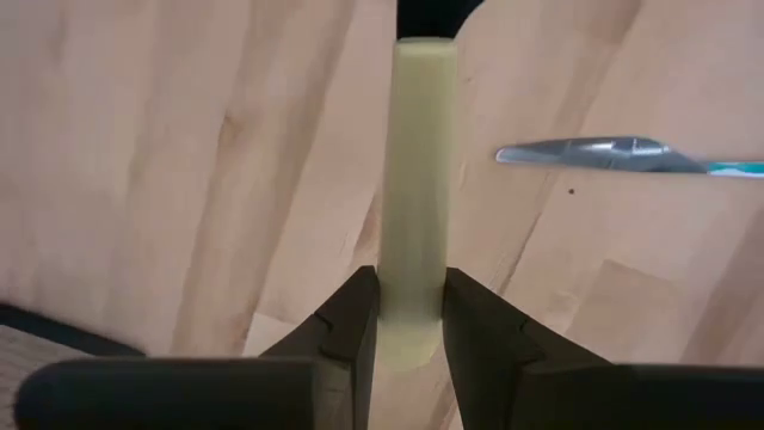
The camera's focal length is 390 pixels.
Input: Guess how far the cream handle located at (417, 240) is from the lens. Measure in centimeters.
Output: 9.1 centimeters
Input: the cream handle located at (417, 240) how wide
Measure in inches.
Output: 0.6 inches
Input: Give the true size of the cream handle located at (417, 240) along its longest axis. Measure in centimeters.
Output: 8.1 centimeters
